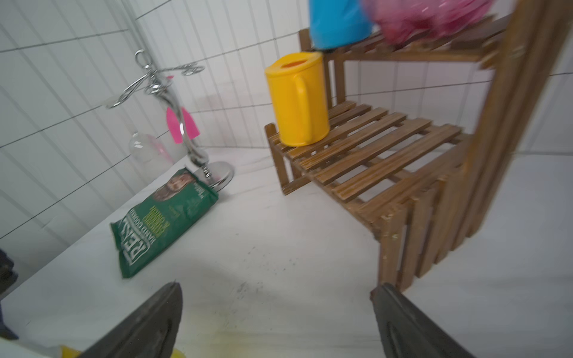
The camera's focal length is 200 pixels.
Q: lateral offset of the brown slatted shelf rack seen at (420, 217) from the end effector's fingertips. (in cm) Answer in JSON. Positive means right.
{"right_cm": 14.5}

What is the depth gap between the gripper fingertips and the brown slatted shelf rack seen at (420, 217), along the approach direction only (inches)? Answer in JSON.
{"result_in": 4.1}

